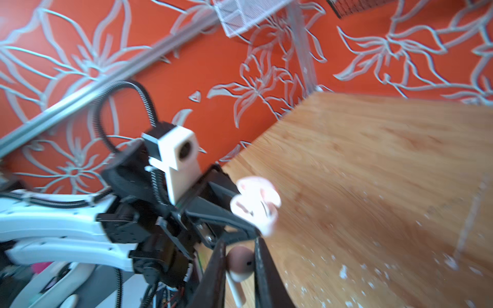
Along the camera's viewing axis, the earbud seen at column 240, row 262 is 8.8 centimetres out.
A gripper closing on the smeared case seen at column 256, row 205 needs an opening of about 4.6 centimetres.
Seen from the camera, the smeared case seen at column 256, row 205 lies at a depth of 16.6 centimetres.
